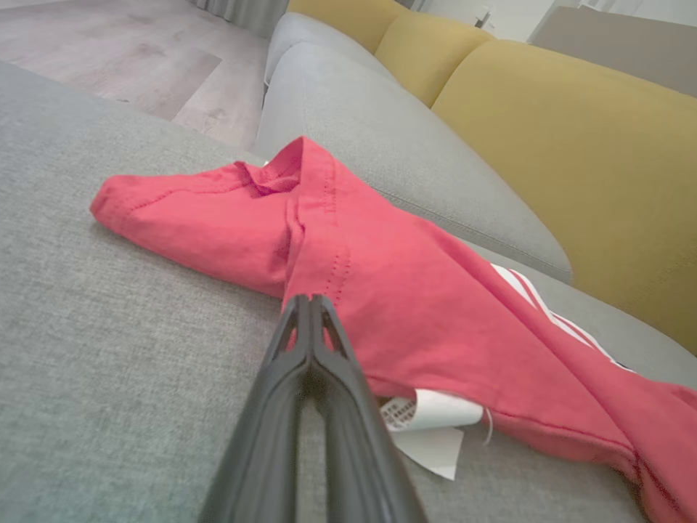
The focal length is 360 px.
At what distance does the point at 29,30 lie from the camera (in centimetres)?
107.3

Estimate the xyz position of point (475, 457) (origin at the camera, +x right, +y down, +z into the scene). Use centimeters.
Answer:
(4.8, 7.5, 13.8)

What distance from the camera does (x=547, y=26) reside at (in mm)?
1514

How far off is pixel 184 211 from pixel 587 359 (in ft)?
0.646

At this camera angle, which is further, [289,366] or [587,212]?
[587,212]

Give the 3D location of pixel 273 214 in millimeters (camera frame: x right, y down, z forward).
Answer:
(-34, -21, 158)

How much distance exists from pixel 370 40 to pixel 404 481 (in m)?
2.717

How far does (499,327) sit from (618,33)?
1520 millimetres

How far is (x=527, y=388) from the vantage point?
14.1 centimetres

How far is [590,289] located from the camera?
69.6cm

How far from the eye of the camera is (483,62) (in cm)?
127.2

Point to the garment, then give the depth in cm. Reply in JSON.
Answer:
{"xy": [422, 304], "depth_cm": 13.2}

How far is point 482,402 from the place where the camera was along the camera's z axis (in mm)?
128

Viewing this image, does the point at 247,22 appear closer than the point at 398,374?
No

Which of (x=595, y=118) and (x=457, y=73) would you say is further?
(x=457, y=73)

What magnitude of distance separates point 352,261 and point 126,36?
1941 mm

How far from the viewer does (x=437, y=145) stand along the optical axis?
0.715 meters

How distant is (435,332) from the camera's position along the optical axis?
0.131 m

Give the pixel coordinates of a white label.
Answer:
(430, 428)
